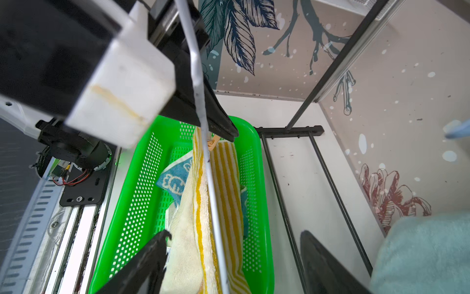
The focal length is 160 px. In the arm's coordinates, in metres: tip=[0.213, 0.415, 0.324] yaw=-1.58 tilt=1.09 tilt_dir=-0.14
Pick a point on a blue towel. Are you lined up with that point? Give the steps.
Blue towel: pixel (423, 258)
Spot straight below the gripper: (199, 259)
Offset right in the picture: about 0.355 m
Offset up in the picture: about 0.001 m
Picture right, in the arm's axes = (cos(yaw), sin(yaw)) = (cos(-1.58), sin(-1.58)) = (-0.009, -1.000)
Picture up, in the arm's axes = (-sin(yaw), cos(yaw)) = (1.000, -0.009)
Move = offset right * picture right + offset up * picture up = 0.355 * (-0.009, -1.000) + 0.001 * (1.000, -0.009) = (-0.002, -0.355) m
Goal = tip + move = (0.213, 0.415) + (-0.002, -0.355) = (0.211, 0.060) m
Length of the move = sqrt((-0.002)^2 + (-0.355)^2) = 0.355 m
Lined up (within 0.02 m)? 0.355 >= 0.02, so no
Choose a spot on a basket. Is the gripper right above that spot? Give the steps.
Basket: pixel (144, 201)
Spot straight below the gripper: (199, 259)
Offset right in the picture: about -0.122 m
Offset up in the picture: about 0.089 m
Picture right, in the arm's axes = (cos(yaw), sin(yaw)) = (cos(-1.58), sin(-1.58)) = (-0.009, -1.000)
Picture up, in the arm's axes = (-sin(yaw), cos(yaw)) = (1.000, -0.009)
Move = offset right * picture right + offset up * picture up = -0.122 * (-0.009, -1.000) + 0.089 * (1.000, -0.009) = (0.090, 0.121) m
Goal = tip + move = (0.213, 0.415) + (0.090, 0.121) = (0.303, 0.536) m
Length of the move = sqrt(0.090^2 + 0.121^2) = 0.151 m
Lined up (within 0.02 m)? 0.151 >= 0.02, so no
